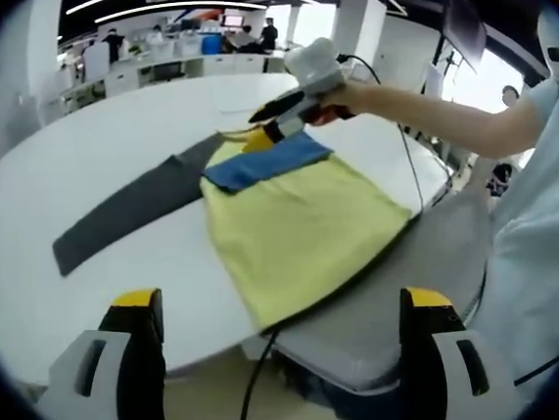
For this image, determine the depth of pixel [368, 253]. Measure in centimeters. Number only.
30.8
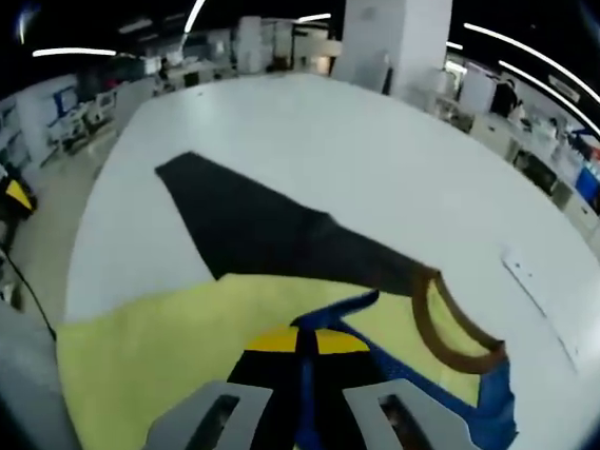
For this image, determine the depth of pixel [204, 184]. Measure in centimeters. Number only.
32.2
